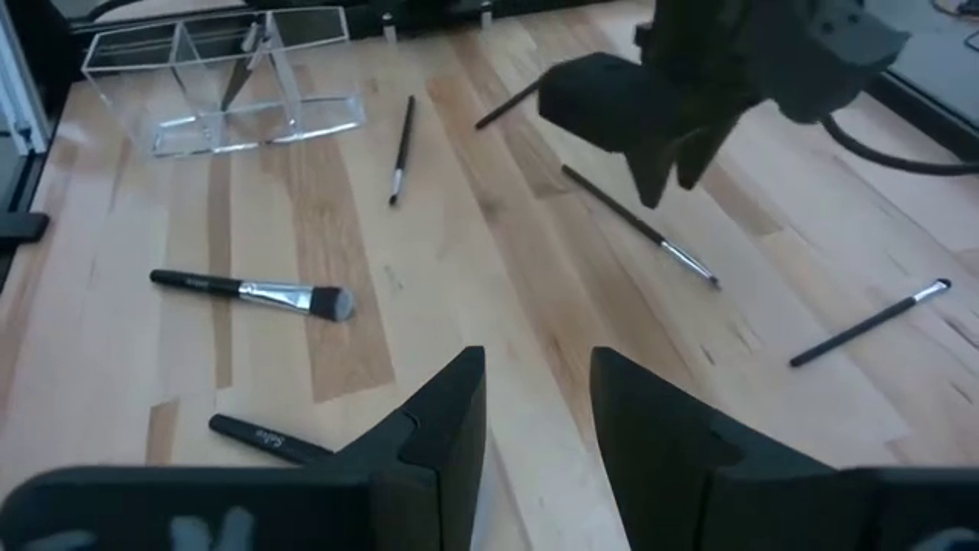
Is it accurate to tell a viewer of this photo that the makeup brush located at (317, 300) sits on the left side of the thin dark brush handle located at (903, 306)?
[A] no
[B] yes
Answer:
B
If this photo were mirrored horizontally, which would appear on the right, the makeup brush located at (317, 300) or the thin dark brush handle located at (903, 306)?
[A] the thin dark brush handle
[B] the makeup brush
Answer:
B
